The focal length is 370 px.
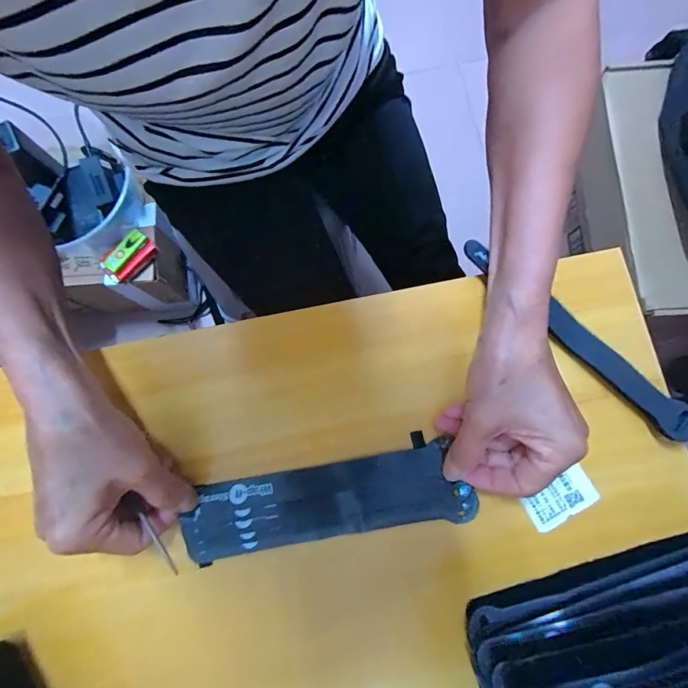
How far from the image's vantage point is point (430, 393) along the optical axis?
27.3 centimetres

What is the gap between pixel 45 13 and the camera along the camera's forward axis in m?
0.189

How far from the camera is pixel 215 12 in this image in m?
0.208

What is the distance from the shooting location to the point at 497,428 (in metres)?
0.214

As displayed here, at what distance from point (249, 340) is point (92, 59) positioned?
0.630ft

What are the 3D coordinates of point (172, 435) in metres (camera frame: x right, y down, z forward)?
(-0.123, 0.066, 0.264)

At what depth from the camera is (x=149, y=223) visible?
26.07 inches

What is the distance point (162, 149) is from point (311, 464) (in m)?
0.325

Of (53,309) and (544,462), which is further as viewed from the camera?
(53,309)

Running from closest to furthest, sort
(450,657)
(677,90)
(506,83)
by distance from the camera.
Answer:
(506,83) < (450,657) < (677,90)

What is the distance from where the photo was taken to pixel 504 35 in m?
0.232

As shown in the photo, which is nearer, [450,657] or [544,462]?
[544,462]

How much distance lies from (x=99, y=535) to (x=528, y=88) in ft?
1.194

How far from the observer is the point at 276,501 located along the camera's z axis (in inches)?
10.04

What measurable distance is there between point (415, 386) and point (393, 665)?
1.102 feet

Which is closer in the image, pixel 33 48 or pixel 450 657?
pixel 33 48

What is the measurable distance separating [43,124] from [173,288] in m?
0.312

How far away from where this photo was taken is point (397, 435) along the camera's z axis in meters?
0.268

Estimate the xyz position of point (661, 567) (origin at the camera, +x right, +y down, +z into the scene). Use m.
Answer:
(0.197, 0.139, 0.229)

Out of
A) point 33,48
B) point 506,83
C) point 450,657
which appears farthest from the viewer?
point 450,657

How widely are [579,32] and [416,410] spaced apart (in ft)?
0.825

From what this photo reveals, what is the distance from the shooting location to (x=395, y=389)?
277mm

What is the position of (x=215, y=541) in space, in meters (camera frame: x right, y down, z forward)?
(-0.088, 0.135, 0.252)
